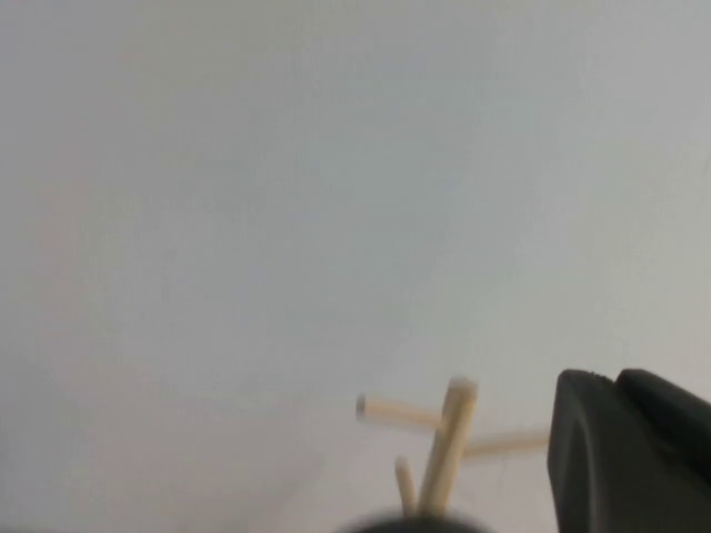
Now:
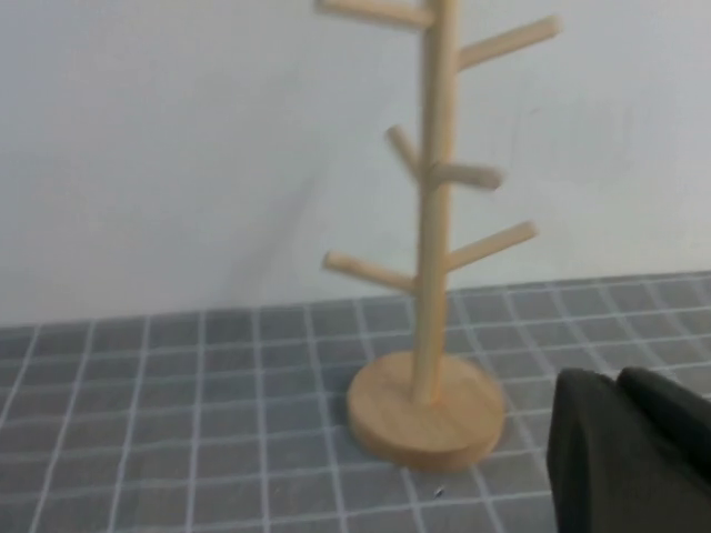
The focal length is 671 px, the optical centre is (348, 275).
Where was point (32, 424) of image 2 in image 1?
out of view
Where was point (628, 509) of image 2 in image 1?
on the gripper
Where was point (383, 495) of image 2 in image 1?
out of view
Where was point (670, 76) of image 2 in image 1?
hidden
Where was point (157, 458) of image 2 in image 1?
out of view
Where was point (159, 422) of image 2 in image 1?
out of view
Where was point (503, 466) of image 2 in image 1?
out of view
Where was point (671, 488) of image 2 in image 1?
on the gripper
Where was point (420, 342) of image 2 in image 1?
out of view
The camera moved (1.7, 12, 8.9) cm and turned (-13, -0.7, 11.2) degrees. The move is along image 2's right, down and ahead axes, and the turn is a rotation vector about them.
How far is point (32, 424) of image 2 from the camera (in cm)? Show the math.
Same point in image 1: out of view, so can't triangulate
Estimated depth ≈ 52.0 cm
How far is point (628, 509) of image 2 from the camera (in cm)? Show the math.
Same point in image 1: it moves with the camera, so can't triangulate
Estimated depth ≈ 7.2 cm
